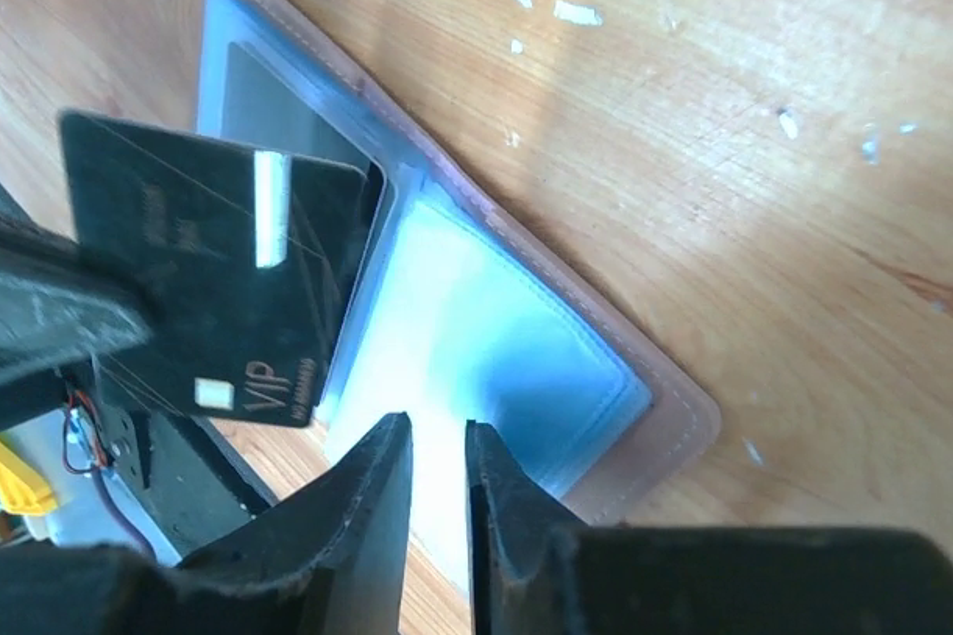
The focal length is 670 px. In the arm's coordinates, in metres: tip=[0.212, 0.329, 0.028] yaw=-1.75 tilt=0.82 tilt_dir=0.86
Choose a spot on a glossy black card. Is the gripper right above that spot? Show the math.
Glossy black card: at (223, 222)
Spot straight below the gripper: (464, 413)
Error right in the image ≈ -0.040 m
Error up in the image ≈ 0.045 m
Image right, in the arm's axes = (cos(yaw), sin(yaw)) = (cos(-1.75), sin(-1.75)) = (-0.178, -0.984)
Image up, in the arm's axes = (-sin(yaw), cos(yaw)) = (0.984, -0.178)
Move = error right × image right + error up × image up = -0.040 × (-0.178, -0.984) + 0.045 × (0.984, -0.178) = (0.051, 0.031) m
New position = tip + move = (0.212, 0.329) + (0.051, 0.031) = (0.263, 0.360) m
Length of the move = √(0.051² + 0.031²) = 0.060 m
Lined up (within 0.02 m)? 0.060 ≥ 0.02, so no
